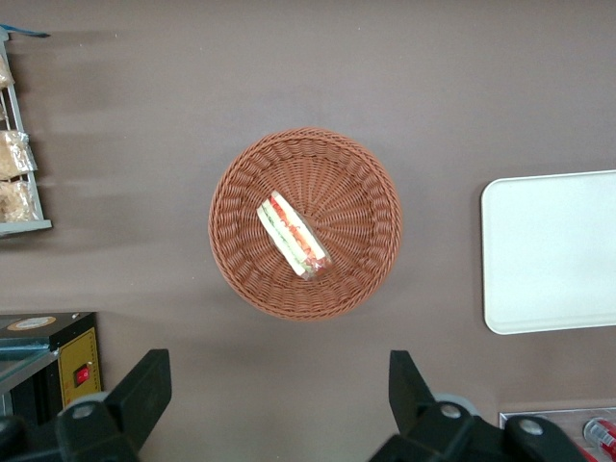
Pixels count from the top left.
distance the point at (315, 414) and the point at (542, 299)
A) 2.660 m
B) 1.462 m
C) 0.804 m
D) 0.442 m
D
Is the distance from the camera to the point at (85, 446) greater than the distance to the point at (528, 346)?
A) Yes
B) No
B
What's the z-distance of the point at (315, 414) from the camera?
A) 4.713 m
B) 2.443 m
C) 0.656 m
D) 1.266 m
C
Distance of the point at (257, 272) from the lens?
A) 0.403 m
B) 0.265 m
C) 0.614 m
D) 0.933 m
C
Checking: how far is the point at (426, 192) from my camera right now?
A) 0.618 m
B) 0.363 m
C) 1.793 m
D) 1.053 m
A
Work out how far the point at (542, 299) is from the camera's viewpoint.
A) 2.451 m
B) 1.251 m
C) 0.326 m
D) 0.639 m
D
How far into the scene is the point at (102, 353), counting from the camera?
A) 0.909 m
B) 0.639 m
B
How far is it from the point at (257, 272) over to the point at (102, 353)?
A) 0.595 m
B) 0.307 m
B
